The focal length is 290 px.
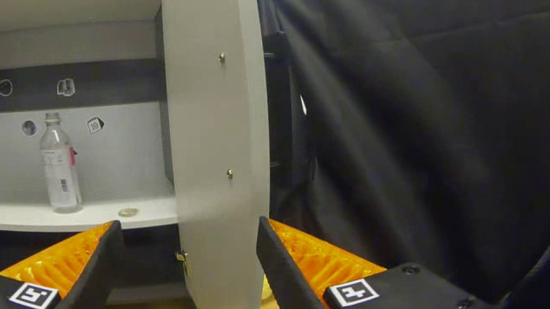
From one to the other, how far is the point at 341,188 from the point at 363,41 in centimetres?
61.3

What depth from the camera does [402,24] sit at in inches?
28.70

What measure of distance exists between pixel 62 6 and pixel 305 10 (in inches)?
38.48

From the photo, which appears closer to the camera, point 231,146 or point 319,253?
point 319,253

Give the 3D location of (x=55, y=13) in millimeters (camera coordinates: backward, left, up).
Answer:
(-368, 449, 334)

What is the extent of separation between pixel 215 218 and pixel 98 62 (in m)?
0.589

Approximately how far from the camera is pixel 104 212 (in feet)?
1.491

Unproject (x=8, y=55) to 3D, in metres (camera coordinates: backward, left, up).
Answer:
(-0.407, 0.666, 0.264)

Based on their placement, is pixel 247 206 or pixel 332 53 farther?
pixel 332 53

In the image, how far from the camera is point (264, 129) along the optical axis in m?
0.184

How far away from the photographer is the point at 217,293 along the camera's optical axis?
0.324 m

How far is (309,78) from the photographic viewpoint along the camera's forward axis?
1106mm

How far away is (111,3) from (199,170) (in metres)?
0.446

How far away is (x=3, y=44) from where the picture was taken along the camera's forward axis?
15.15 inches

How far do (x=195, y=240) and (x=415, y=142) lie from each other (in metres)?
0.709

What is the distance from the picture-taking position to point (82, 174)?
1.945 feet

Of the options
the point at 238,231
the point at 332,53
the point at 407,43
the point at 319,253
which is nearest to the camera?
the point at 319,253

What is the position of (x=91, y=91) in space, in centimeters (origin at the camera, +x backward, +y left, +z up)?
(-56.8, 46.3, 17.3)

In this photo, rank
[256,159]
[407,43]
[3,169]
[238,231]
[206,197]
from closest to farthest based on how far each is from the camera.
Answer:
[256,159] < [238,231] < [206,197] < [3,169] < [407,43]

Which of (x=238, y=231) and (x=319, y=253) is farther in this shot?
(x=238, y=231)

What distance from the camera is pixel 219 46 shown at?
198 millimetres

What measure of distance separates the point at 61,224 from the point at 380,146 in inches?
36.05

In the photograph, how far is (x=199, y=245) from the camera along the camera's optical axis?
0.362m
